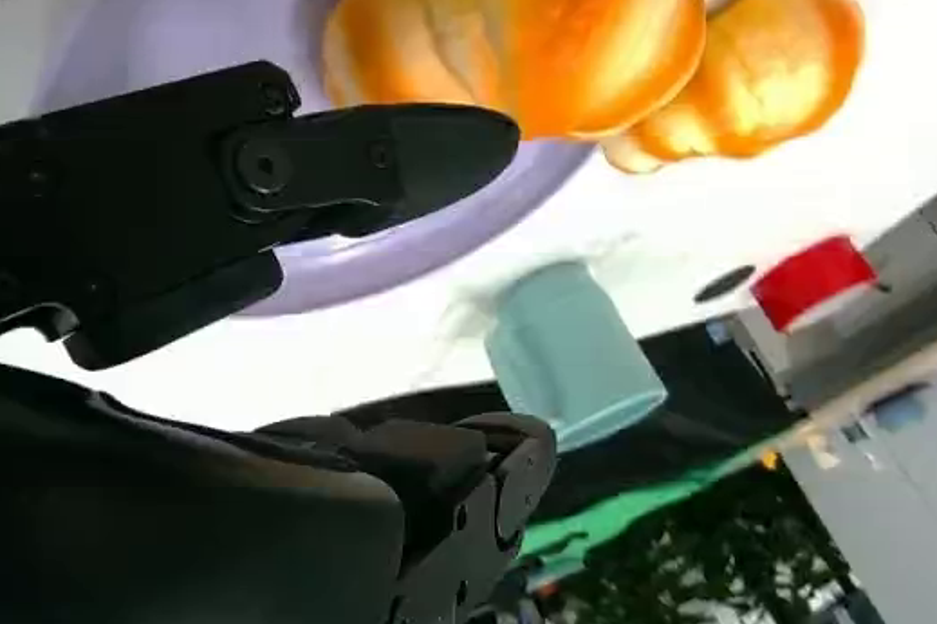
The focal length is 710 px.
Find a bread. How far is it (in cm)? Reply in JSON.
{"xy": [547, 6], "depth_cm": 16.5}
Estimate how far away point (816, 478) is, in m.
2.37
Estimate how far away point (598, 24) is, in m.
0.17
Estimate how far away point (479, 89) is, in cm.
17.8
